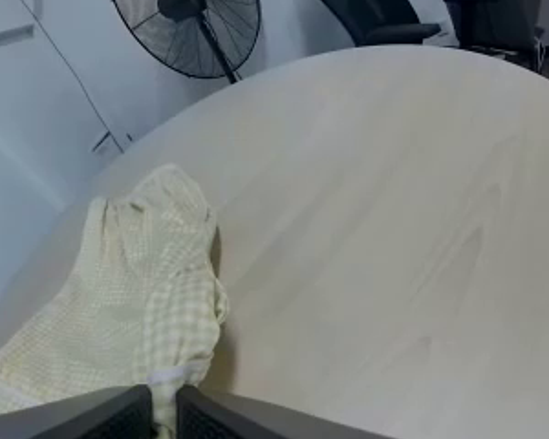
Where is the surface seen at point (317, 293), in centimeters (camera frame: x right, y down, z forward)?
(3.1, 5.1, 19.7)

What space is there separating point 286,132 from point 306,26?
145.8 centimetres

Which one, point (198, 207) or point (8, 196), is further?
point (8, 196)

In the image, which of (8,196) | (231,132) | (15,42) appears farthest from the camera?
(15,42)

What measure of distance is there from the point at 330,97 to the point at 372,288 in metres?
0.32

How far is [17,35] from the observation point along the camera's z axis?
0.92 metres

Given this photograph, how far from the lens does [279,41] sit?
150.3cm

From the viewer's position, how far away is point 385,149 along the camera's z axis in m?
0.29

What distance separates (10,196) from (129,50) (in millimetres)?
1059

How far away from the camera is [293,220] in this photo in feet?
0.84

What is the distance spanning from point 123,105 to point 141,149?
3.623ft

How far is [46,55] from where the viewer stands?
43.13 inches

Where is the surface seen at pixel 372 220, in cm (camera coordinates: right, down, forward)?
(7.7, 0.0, 22.9)

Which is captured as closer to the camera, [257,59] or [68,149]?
[68,149]

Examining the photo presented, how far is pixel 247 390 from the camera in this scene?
0.520 feet

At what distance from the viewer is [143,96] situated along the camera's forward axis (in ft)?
4.86

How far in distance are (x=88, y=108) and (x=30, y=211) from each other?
0.79 meters

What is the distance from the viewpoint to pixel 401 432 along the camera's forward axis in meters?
0.12

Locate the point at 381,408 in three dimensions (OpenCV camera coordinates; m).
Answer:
(0.064, 0.096, 0.134)

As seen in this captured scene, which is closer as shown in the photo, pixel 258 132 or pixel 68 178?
pixel 258 132

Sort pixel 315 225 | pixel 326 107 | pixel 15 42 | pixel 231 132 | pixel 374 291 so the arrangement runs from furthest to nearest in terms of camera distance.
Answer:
pixel 15 42 > pixel 231 132 > pixel 326 107 > pixel 315 225 > pixel 374 291

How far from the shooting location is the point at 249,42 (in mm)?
1274

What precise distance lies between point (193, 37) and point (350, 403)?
4.717 feet
